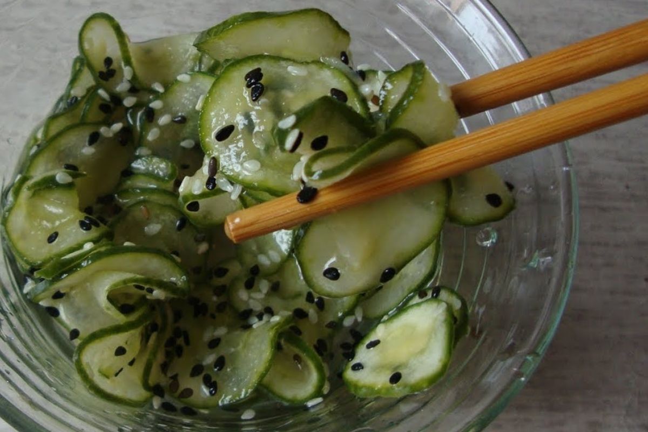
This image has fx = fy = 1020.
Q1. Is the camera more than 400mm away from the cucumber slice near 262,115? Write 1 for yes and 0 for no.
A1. 0

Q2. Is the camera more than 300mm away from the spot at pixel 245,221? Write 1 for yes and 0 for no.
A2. 0

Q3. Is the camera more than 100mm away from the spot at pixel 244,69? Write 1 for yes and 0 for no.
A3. 1

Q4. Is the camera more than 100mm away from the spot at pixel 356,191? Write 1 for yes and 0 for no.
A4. 1

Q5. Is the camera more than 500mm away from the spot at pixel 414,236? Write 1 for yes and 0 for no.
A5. 0

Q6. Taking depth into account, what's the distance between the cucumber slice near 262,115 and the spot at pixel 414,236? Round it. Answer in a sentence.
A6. As the crow flies, the cucumber slice near 262,115 to the spot at pixel 414,236 is 5cm.

